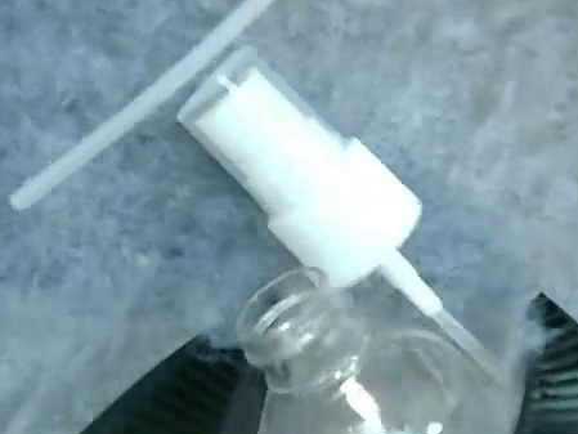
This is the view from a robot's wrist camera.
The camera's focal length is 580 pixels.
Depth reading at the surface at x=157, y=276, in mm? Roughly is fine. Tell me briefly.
Depth: 116 mm.

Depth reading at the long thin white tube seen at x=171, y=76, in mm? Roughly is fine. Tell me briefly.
Depth: 104 mm.

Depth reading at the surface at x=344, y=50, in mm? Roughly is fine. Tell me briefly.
Depth: 103 mm.

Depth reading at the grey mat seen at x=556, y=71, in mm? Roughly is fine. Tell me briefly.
Depth: 105 mm.

